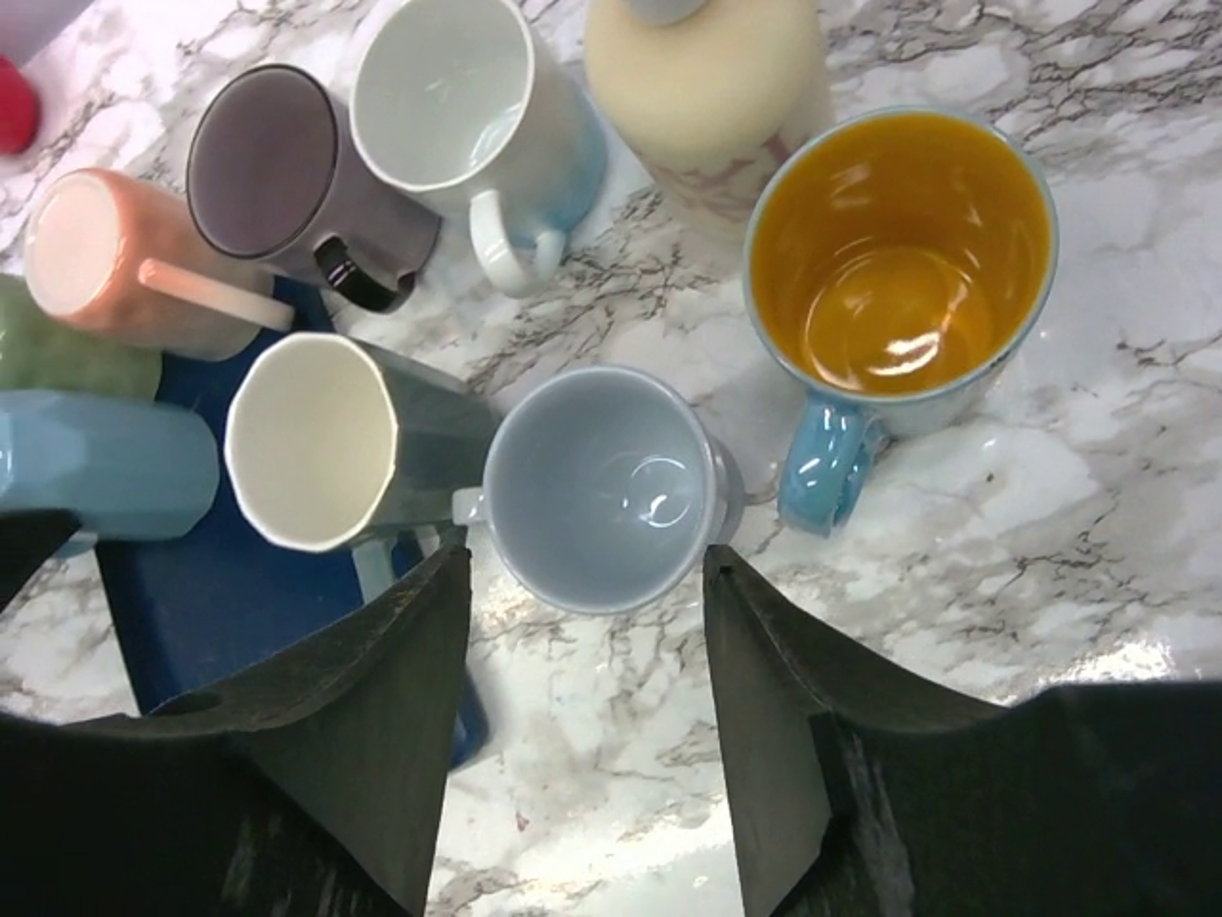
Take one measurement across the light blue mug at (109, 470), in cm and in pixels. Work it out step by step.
Actual size ≈ 7.6 cm
Edge pixels: (109, 398), (109, 539)
Size in pixels = 539 − 398 = 141 px
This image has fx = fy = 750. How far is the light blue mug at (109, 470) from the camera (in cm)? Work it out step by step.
Depth = focal length × actual size ÷ size in pixels = 750 × 7.6 ÷ 141 = 40.4 cm
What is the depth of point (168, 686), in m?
0.449
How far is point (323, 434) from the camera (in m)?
0.305
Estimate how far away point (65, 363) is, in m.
0.412
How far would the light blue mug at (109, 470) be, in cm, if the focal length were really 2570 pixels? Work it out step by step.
Depth = focal length × actual size ÷ size in pixels = 2570 × 7.6 ÷ 141 = 138.5 cm
